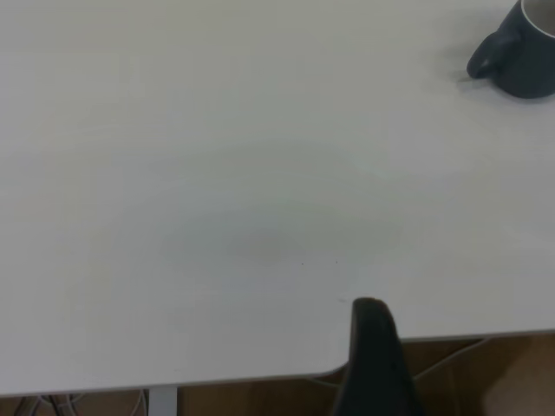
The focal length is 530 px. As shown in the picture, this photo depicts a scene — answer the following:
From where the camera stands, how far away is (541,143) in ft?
1.787

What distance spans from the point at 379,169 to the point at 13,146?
36.8 cm

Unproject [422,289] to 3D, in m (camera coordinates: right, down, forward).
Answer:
(0.125, 0.068, 0.478)

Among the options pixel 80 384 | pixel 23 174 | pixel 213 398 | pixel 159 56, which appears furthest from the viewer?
pixel 213 398

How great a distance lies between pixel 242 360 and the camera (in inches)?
17.81

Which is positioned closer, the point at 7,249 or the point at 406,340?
the point at 406,340

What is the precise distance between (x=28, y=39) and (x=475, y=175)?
0.506 meters

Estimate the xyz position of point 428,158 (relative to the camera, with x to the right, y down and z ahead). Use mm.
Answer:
(147, -57, 537)

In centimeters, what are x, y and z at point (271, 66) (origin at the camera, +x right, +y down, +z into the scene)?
(-1.3, -16.3, 58.7)

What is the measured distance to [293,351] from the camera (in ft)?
1.495

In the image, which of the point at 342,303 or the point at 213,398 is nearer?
the point at 342,303

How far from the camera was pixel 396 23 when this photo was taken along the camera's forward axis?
24.11 inches

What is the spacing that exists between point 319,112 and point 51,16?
330mm

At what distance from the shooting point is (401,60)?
590 mm

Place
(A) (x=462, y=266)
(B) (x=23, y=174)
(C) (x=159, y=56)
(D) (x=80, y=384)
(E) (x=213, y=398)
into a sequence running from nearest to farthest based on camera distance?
(D) (x=80, y=384)
(A) (x=462, y=266)
(B) (x=23, y=174)
(C) (x=159, y=56)
(E) (x=213, y=398)

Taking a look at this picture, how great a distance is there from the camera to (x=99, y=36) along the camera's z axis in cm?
60.2

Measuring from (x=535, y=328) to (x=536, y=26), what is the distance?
0.275 meters

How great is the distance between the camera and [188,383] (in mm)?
446

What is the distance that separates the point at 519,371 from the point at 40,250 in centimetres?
120.5

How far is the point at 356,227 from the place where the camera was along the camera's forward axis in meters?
0.504

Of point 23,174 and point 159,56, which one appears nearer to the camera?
point 23,174

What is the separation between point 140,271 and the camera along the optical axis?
1.592 ft

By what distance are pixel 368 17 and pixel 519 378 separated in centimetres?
105.3
